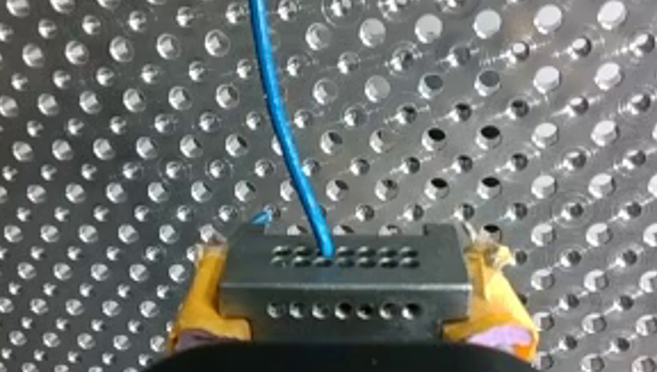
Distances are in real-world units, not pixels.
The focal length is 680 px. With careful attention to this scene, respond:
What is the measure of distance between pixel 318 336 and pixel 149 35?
184mm

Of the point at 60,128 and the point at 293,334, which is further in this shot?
the point at 60,128

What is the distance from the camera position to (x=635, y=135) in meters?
0.242

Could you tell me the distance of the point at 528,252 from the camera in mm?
268

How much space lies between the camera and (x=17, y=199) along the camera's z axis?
319 mm

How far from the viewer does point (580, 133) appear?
0.246 m

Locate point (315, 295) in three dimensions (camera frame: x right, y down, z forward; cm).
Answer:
(-0.2, 1.9, 12.0)

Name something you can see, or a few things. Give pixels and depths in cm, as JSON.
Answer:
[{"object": "grey connector", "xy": [341, 277], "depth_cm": 12.1}]

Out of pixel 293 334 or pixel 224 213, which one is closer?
pixel 293 334

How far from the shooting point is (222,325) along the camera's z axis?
0.120 m

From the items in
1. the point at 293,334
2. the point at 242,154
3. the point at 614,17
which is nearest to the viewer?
the point at 293,334

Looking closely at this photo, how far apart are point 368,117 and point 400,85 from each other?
0.057 ft

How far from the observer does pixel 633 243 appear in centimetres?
25.7

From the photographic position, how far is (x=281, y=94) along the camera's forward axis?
268mm

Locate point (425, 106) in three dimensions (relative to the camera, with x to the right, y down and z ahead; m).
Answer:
(0.036, -0.029, 0.256)

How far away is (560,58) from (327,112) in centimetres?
8.6

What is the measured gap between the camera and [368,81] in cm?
25.8

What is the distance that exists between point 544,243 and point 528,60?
2.84 inches
